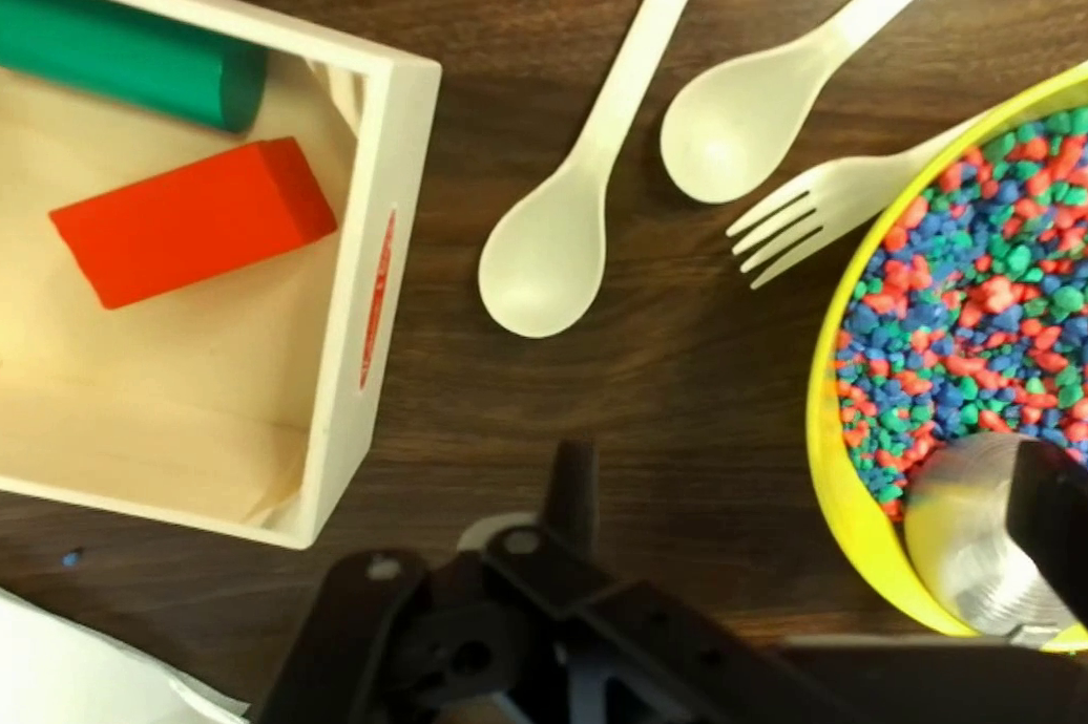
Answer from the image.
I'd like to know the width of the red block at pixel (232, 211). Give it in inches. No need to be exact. Close to 1 in.
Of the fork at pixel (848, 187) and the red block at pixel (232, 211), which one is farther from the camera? The farther one is the fork.
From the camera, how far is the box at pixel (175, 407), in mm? Estimated at 257 mm.
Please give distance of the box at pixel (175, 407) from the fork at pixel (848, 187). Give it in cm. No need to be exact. Roughly 23 cm.
